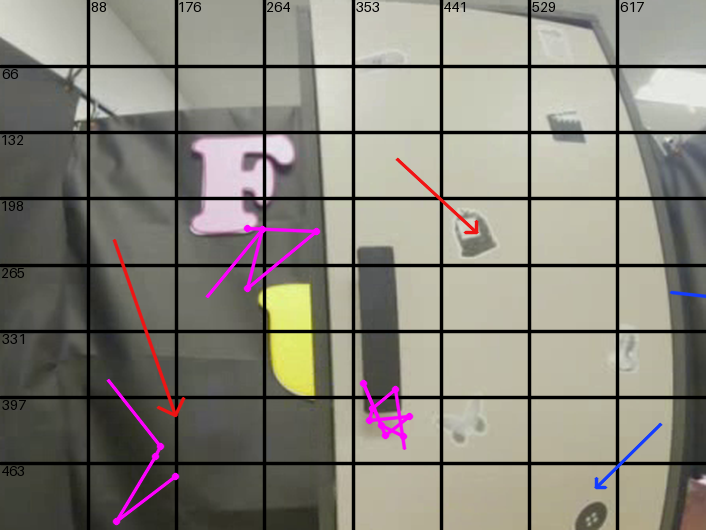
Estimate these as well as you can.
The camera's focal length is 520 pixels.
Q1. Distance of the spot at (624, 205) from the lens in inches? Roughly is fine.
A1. 18 inches from the camera.

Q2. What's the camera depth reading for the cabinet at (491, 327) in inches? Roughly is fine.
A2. Depth: 16 inches.

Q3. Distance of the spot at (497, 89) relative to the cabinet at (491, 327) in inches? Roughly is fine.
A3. It's about 10 inches.

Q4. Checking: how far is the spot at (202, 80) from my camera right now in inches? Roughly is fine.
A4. Close to 128 inches.

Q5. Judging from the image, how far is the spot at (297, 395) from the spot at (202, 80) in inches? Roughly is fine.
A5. Just about 115 inches.

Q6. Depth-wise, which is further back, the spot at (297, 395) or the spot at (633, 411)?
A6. It's the spot at (297, 395).

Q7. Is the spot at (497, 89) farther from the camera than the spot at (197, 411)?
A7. No

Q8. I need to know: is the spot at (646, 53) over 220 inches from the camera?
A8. No

